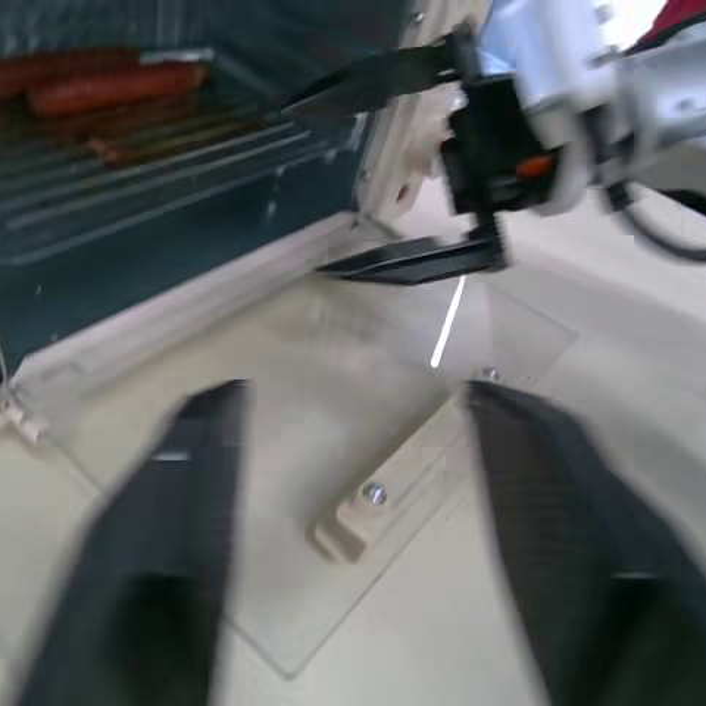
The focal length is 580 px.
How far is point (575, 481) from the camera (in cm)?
7.0
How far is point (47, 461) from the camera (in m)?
0.24
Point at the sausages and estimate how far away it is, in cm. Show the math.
Location: (77, 87)
Endpoints: (113, 69), (120, 105)
Apparent size = √((120 − 113)² + (105 − 69)²) = 37 px
True size ≈ 2.1 cm
Distance from the camera = focal length × true size / apparent size = 580 × 2.1 / 37 = 32.9 cm
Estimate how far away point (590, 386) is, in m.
0.35
